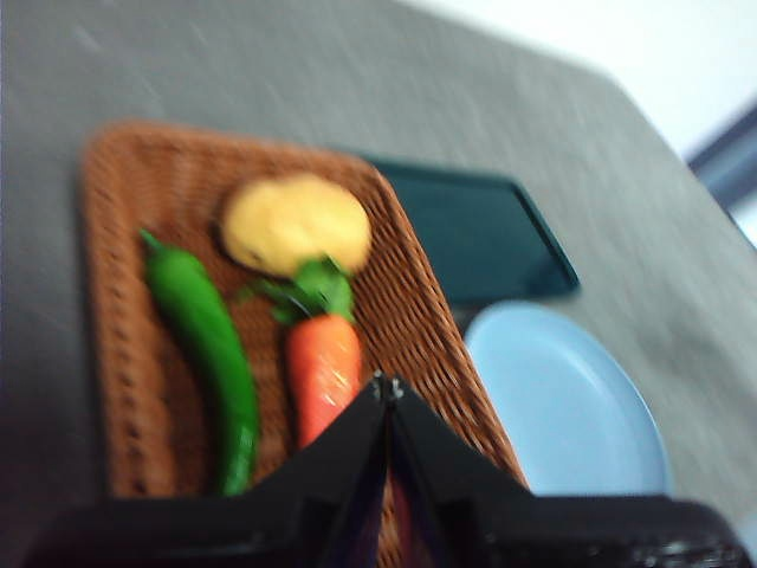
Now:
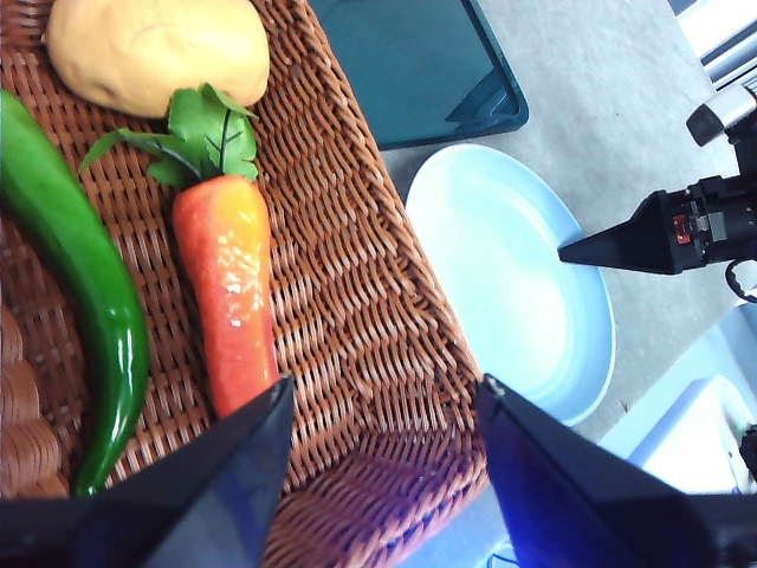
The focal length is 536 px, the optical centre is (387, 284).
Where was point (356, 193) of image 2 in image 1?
[427, 336]
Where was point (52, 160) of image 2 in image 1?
[215, 300]
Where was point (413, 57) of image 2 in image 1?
[478, 242]
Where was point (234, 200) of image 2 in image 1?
[334, 333]
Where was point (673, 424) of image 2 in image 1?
out of view
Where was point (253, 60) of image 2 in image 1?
[359, 241]
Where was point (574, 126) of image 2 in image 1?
[627, 301]
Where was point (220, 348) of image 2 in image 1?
hidden
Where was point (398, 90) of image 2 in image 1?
[465, 266]
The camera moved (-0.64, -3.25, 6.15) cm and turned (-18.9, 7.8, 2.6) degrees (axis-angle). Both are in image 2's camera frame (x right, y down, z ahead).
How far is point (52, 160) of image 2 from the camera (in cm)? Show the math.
Same point in image 1: (215, 300)
Lens distortion: small
Without the rotation = (215, 300) rotated by (18.9, -7.8, -2.6) degrees = (116, 124)
Disparity in x = 116 - 52 = 64 px
Pixels from centre = 116 - 387 = -271 px
Depth = (focal length × move right - pixels from centre × move ahead) / disparity = (536 × (-0.64) - (-271) × 6.15) / 64 = (-343.04 - (-1666.65)) / 64 = 1323.61 / 64 = 20.7 cm
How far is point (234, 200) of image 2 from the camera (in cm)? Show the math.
Same point in image 1: (334, 333)
Lens distortion: small
Without the rotation = (334, 333) rotated by (18.9, -7.8, -2.6) degrees = (254, 157)
Disparity in y = 157 - 200 = -43 px
Pixels from centre = 157 - 284 = -127 px
Depth = (focal length × move down - pixels from centre × move ahead) / disparity = (536 × (-3.25) - (-127) × 6.15) / (-43) = (-1742 - (-781.05)) / (-43) = -960.95 / (-43) = 22.3 cm
